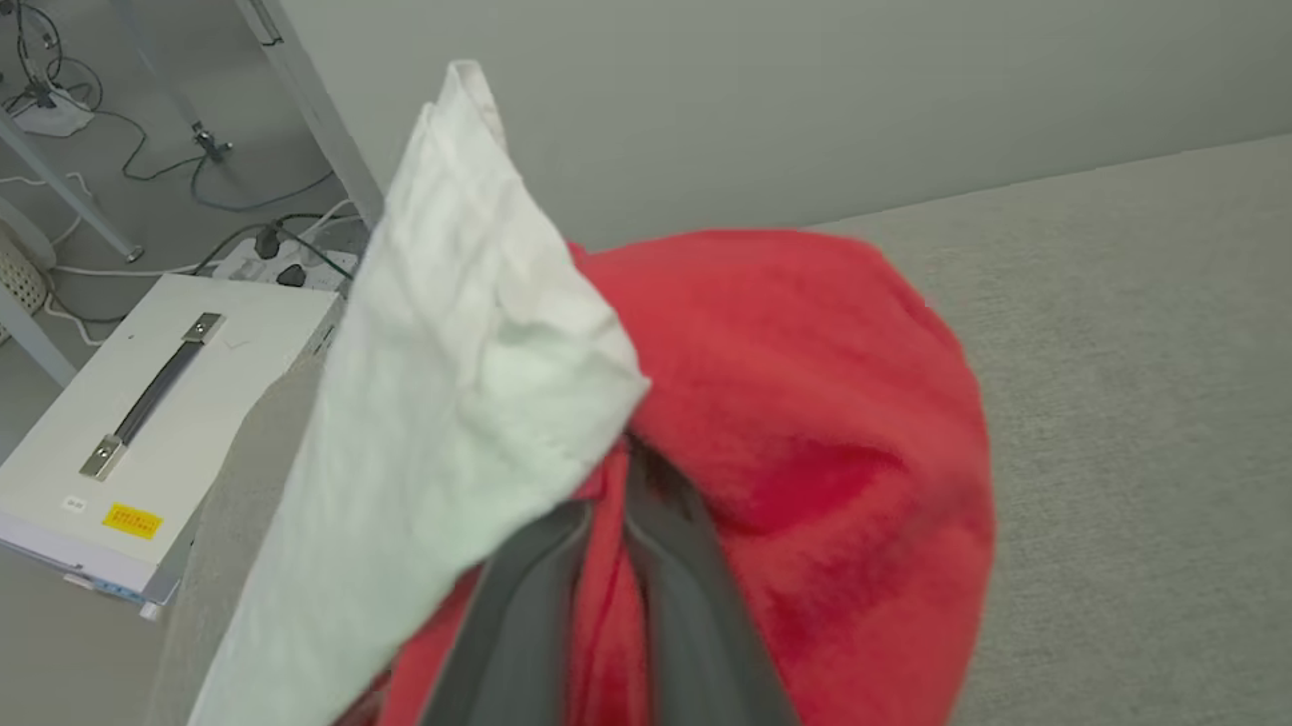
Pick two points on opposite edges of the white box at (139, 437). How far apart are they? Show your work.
Real size ≈ 29.8 cm
Endpoints: (58, 567), (238, 282)
Apparent size = √((238 - 58)² + (567 - 282)²) = 337 px
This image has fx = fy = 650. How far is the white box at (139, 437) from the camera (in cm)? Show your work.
Distance = focal length · real size / apparent size = 650 · 29.8 / 337 = 57.5 cm
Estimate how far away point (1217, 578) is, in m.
0.19
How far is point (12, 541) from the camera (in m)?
0.52
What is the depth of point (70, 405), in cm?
59.6
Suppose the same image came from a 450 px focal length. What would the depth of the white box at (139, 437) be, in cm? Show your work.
Distance = focal length · real size / apparent size = 450 · 29.8 / 337 = 39.8 cm
